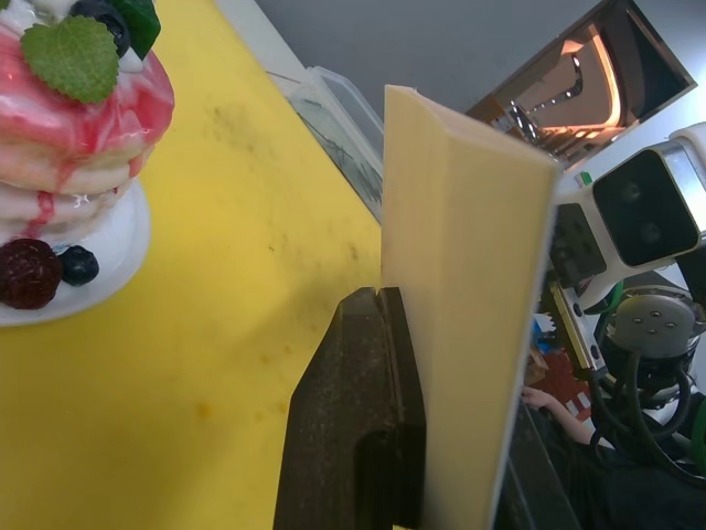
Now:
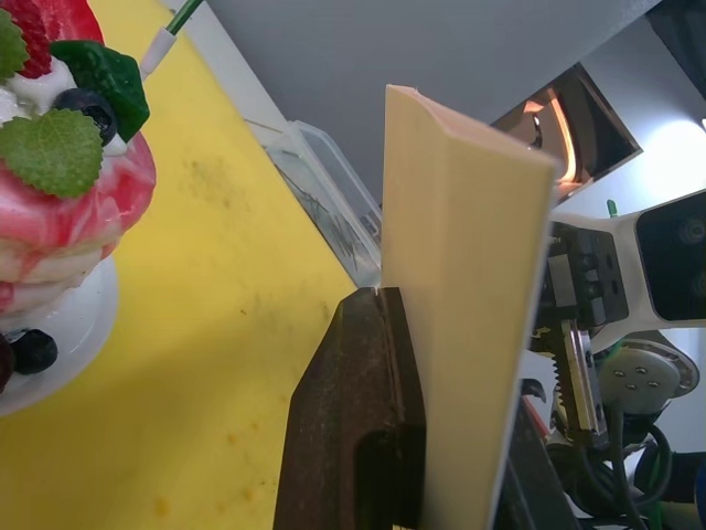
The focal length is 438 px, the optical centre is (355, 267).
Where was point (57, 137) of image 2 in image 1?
[75, 43]
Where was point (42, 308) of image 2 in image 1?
[81, 226]
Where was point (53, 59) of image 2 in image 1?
out of view
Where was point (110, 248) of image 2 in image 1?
[137, 166]
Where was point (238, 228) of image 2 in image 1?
[264, 171]
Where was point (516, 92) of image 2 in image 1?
[550, 26]
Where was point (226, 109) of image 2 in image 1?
[247, 59]
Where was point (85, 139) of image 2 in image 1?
[100, 45]
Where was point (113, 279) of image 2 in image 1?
[145, 209]
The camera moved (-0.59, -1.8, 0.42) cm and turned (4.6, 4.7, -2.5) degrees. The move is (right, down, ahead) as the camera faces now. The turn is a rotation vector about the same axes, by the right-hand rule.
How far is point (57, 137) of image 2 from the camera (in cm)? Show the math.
Match in image 1: (75, 43)
Lens distortion: small
With the camera's turn undone = (75, 43) rotated by (-4.6, -4.7, 2.5) degrees = (44, 62)
Disparity in y = 62 − 137 = -75 px
Pixels from centre = 62 − 267 = -205 px
Depth = (focal length × move down − pixels from centre × move ahead) ÷ disparity = (438 × (-1.8) − (-205) × 0.42) ÷ (-75) = (-788.4 − (-86.1)) ÷ (-75) = -702.3 ÷ (-75) = 9.4 cm
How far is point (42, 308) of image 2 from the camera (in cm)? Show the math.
Match in image 1: (81, 226)
Lens distortion: small
With the camera's turn undone = (81, 226) rotated by (-4.6, -4.7, 2.5) degrees = (31, 247)
Disparity in y = 247 − 308 = -61 px
Pixels from centre = 247 − 267 = -20 px
Depth = (focal length × move down − pixels from centre × move ahead) ÷ disparity = (438 × (-1.8) − (-20) × 0.42) ÷ (-61) = (-788.4 − (-8.4)) ÷ (-61) = -780 ÷ (-61) = 12.8 cm
